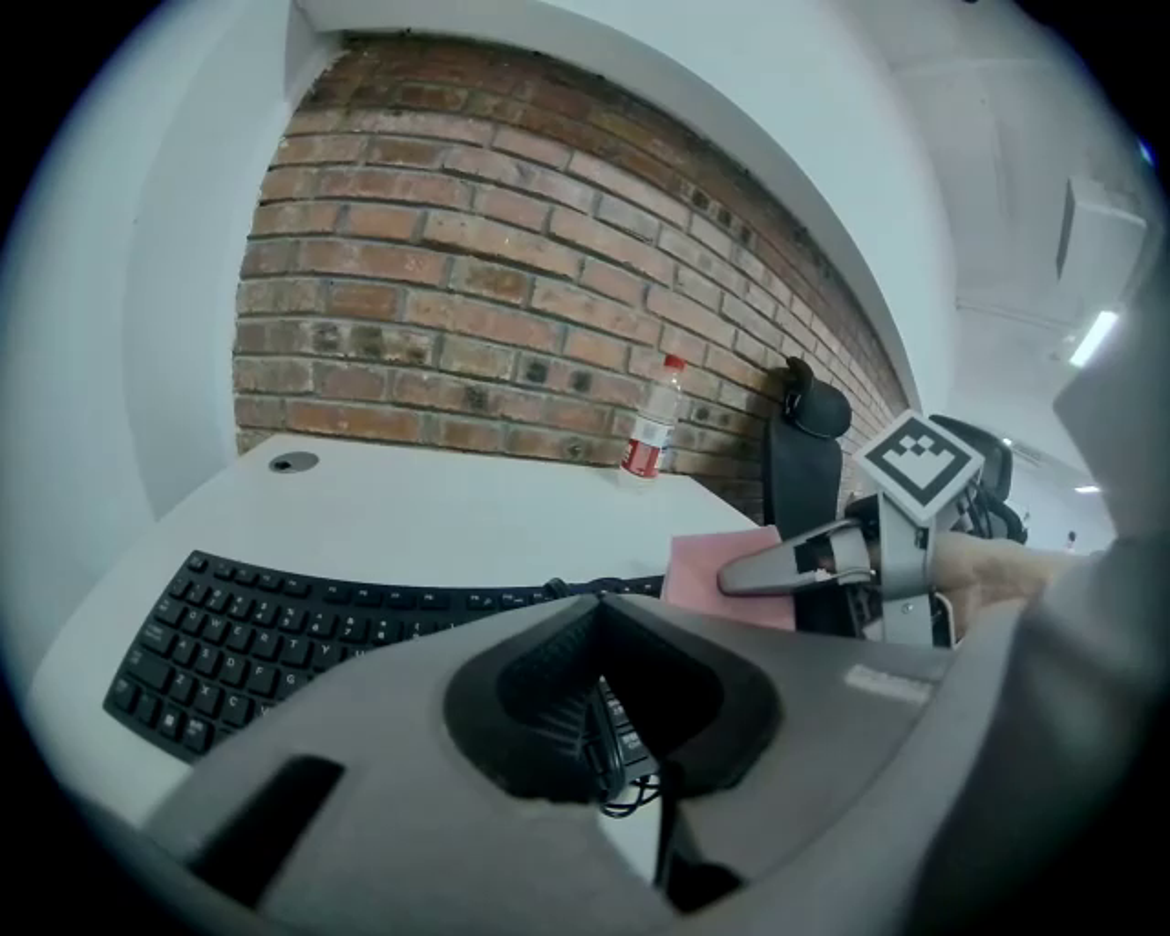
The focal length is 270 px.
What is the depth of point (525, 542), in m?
0.268
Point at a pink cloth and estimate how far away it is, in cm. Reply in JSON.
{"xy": [697, 556], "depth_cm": 21.6}
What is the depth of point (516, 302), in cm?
37.0
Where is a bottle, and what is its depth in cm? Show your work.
Position in the image: (655, 421)
Edge pixels: (634, 486), (678, 357)
Span in the image = sqrt((678 - 634)^2 + (486 - 357)^2) = 136 px
Physical span: about 21.3 cm
Depth = focal length * physical span / span in the image = 270 * 21.3 / 136 = 42.3 cm
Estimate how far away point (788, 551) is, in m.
0.154
